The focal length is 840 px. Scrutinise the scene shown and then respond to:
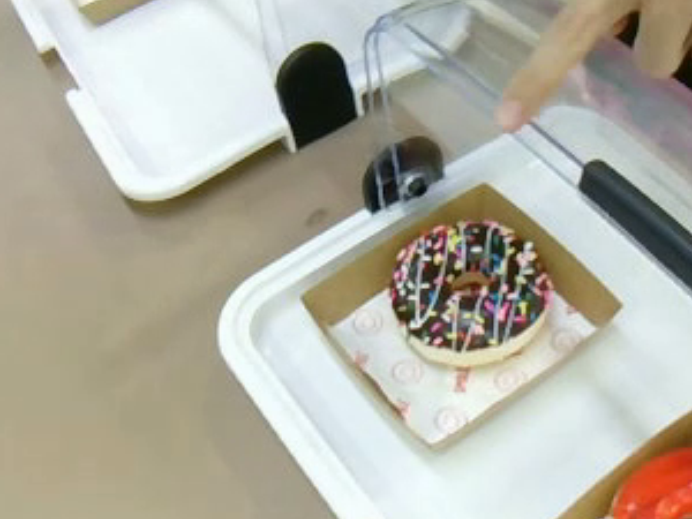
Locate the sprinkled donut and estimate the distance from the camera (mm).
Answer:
(469,289), 475 mm

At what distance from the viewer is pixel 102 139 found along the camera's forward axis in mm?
635

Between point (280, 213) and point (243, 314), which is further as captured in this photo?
point (280, 213)

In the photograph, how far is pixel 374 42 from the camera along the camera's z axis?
1.395 feet

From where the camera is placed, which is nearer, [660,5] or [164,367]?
[660,5]

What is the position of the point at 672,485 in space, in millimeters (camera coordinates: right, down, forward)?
(158, 109, 375)

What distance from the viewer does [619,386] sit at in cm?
45.4

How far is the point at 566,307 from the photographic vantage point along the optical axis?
1.572ft

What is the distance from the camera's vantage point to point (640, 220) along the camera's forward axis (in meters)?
0.286

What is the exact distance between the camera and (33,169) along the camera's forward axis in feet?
2.209

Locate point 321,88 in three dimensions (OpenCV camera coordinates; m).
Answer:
(-0.020, -0.123, 0.601)

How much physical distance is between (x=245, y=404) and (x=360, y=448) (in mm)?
82

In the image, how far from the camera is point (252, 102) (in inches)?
26.05

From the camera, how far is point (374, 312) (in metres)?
0.512

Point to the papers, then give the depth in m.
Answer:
[430, 402], 0.468 m

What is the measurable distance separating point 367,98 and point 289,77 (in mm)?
82

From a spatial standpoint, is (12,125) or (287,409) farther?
(12,125)

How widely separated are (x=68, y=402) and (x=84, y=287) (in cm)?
9.2

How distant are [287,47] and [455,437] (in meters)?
0.304
